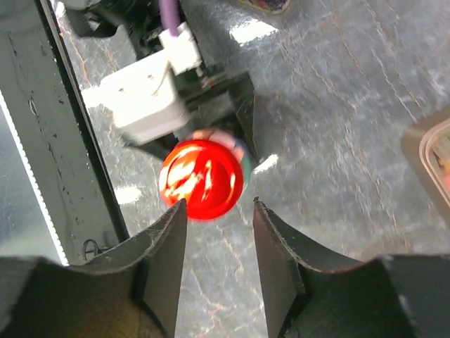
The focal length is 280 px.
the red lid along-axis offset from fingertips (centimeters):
4.8
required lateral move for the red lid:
left
